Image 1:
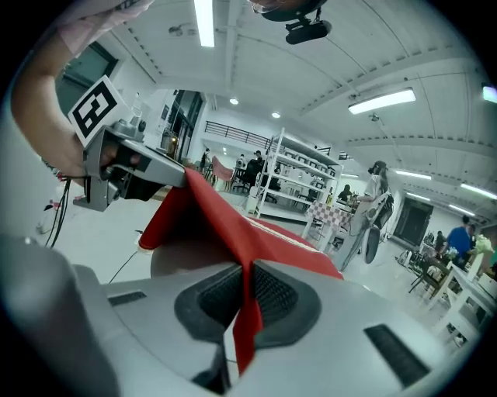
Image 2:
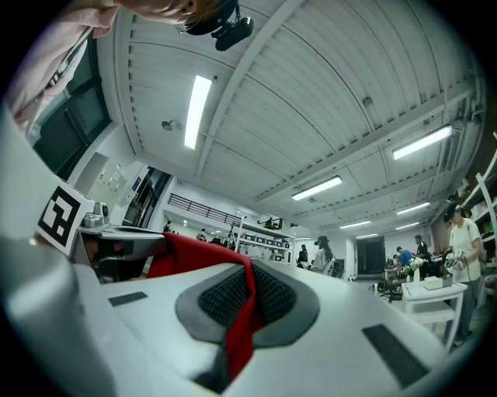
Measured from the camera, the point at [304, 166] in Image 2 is 2.28 meters away.
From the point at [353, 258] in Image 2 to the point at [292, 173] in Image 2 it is 6.05 meters.
